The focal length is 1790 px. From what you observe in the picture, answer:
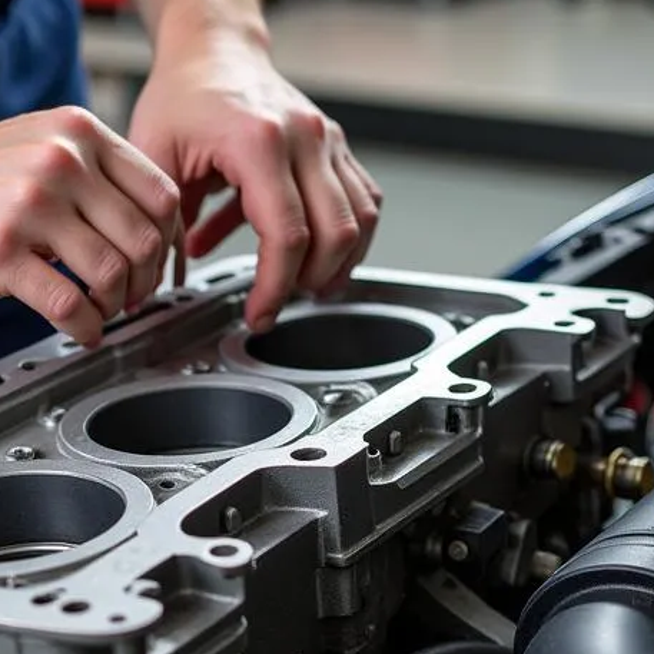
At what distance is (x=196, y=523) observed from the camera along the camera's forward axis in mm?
784

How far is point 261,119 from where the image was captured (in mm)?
1107

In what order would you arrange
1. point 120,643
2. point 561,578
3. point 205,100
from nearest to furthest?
point 120,643
point 561,578
point 205,100

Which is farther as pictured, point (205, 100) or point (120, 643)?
point (205, 100)

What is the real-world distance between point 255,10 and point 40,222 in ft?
1.54

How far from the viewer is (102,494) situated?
2.82ft

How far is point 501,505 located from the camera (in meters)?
1.01

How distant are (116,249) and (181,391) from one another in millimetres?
88

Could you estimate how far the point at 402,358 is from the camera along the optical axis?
1090 mm

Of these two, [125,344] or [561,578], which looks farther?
[125,344]

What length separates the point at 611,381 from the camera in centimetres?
106

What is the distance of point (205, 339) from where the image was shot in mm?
1103

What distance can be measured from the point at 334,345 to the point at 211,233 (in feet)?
0.55

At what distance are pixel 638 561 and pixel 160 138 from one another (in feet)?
1.64

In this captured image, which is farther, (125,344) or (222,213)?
(222,213)

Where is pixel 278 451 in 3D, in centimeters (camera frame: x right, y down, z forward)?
(-2, 6, 85)

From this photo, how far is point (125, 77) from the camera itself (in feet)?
17.2

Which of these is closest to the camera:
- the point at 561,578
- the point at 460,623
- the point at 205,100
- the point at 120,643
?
the point at 120,643

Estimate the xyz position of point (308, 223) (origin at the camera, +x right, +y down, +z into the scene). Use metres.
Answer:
(-0.01, -0.06, 1.09)

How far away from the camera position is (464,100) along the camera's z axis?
477 cm

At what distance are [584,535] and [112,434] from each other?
1.01 ft

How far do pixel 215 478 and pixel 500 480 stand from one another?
23 cm

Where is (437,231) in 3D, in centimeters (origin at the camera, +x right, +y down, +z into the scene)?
(27, -23, 437)
